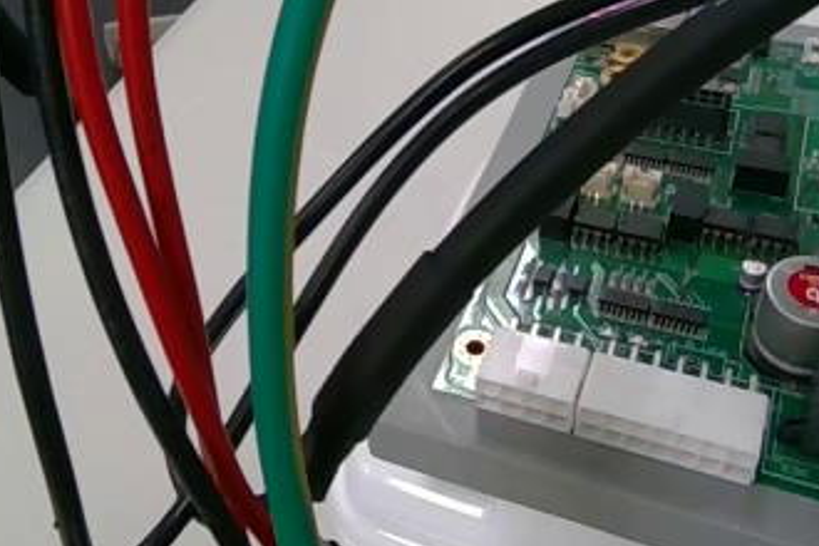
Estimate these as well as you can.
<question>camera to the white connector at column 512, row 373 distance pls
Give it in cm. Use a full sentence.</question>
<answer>The camera is separated from the white connector at column 512, row 373 by 17.8 centimeters.</answer>
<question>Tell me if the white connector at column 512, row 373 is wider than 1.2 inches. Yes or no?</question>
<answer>no</answer>
